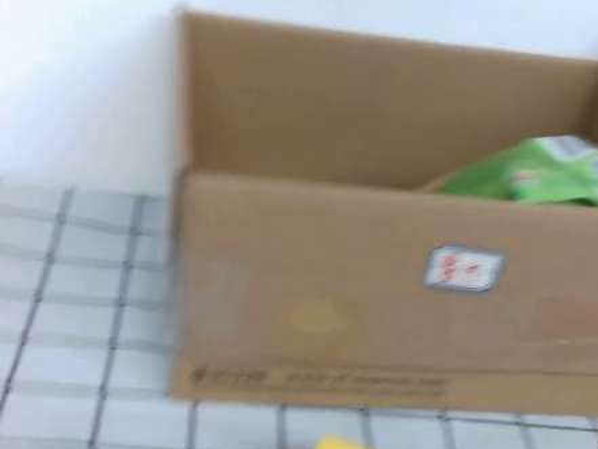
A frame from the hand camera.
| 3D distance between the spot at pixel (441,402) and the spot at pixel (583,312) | 9.5 cm. |
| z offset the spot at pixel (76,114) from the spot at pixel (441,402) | 10.7 cm. |
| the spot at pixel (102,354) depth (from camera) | 46.4 cm. |
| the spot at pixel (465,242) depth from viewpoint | 38.6 cm. |
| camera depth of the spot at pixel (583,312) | 42.4 cm. |
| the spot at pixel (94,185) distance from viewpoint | 59.7 cm. |
